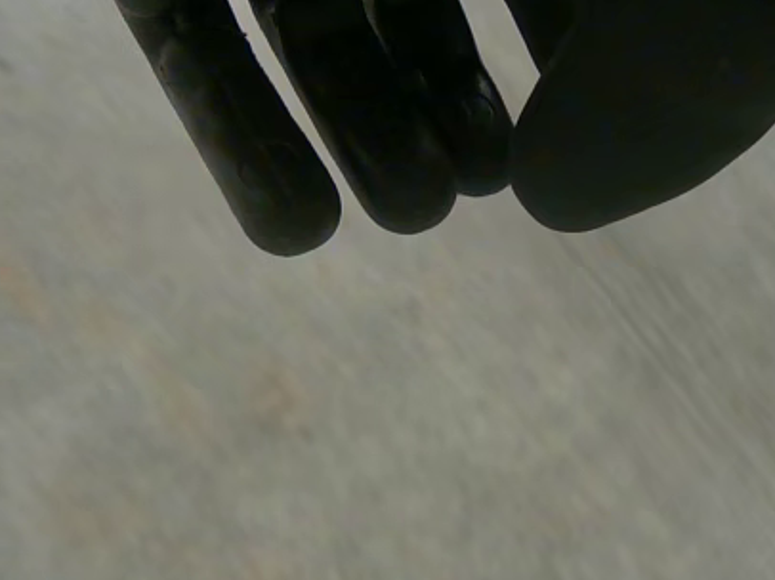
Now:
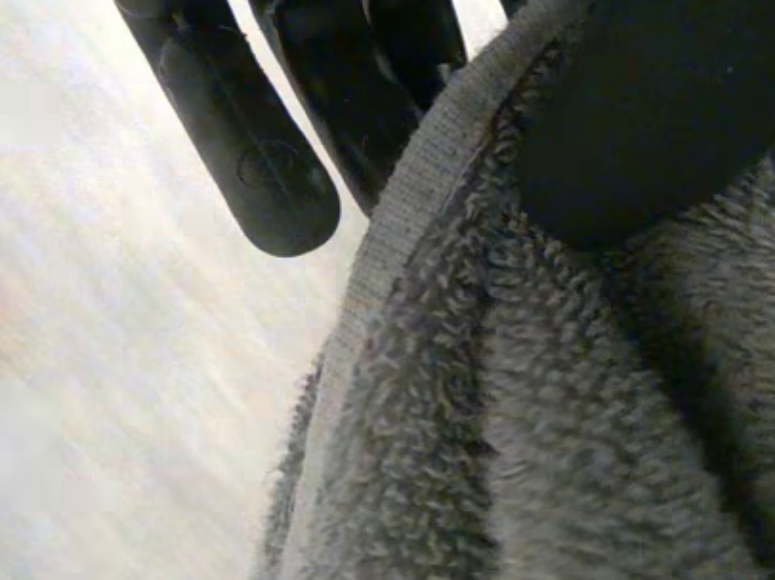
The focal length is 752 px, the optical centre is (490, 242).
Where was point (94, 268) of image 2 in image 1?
[301, 312]
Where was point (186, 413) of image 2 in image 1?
[426, 407]
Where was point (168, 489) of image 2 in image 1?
[439, 475]
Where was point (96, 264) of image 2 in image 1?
[301, 308]
